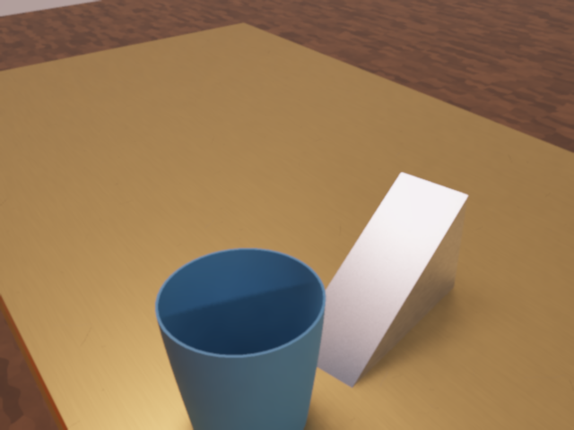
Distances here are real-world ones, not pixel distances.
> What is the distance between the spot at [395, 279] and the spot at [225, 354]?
5 inches
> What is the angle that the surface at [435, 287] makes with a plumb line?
0°
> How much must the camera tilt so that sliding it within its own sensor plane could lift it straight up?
32°
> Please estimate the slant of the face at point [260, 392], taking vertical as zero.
6°
